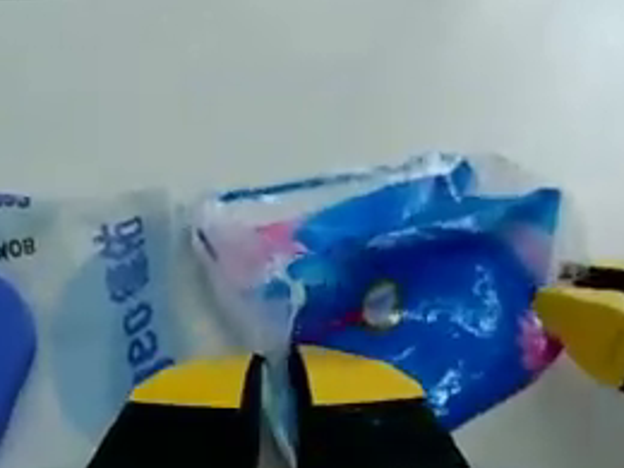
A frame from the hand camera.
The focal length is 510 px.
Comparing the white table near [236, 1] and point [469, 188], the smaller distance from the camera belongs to point [469, 188].
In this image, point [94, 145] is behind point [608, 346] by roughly 30 mm.
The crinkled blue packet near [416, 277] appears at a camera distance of 172 mm.
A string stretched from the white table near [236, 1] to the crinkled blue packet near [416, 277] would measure 194 mm.
